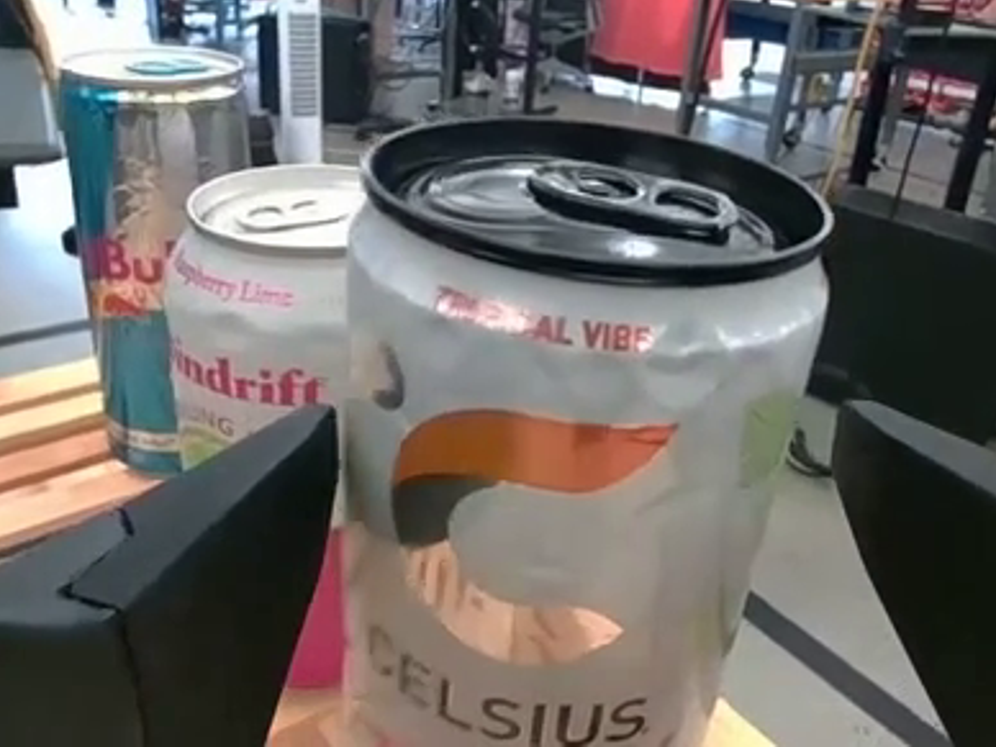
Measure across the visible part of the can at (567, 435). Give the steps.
Actual size ≈ 5.3 cm
Opposite edges: (342, 427), (786, 444)
Size in the image = √((786 - 342)² + (444 - 427)²) = 444 px
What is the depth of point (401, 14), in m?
4.926
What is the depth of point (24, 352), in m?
2.147
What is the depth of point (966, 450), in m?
0.087
